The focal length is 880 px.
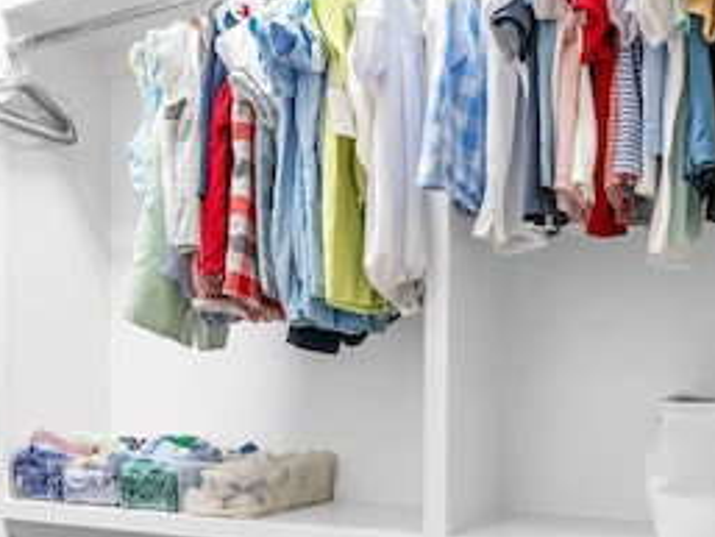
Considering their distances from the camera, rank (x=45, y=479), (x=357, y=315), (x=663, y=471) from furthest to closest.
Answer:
(x=45, y=479)
(x=357, y=315)
(x=663, y=471)

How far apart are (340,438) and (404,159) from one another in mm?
699

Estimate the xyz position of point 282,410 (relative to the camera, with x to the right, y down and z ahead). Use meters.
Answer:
(-0.17, 0.32, 1.93)

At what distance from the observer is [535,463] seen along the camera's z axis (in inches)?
63.7

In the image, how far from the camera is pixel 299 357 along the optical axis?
1.92 m

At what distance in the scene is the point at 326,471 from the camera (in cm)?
180

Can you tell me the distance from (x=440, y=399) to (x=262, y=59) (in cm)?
63

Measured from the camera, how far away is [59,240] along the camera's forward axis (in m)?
2.10

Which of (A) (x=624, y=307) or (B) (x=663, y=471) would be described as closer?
(B) (x=663, y=471)

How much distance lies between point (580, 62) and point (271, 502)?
0.93 metres

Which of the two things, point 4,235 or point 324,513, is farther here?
point 4,235

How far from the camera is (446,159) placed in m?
1.31

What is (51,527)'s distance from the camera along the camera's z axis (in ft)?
6.79

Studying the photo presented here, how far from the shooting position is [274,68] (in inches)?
59.0

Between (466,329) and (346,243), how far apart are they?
25 centimetres

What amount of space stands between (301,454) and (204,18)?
845mm

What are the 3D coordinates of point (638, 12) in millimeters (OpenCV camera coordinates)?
(373, -333, 1217)

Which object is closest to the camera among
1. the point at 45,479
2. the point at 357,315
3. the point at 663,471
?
the point at 663,471

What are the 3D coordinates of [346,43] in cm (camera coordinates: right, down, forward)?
(-2, -36, 149)

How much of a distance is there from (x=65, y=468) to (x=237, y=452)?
1.23 ft

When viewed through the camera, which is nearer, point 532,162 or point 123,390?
point 532,162

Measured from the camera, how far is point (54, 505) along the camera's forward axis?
5.84 ft

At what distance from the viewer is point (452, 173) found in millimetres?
1319
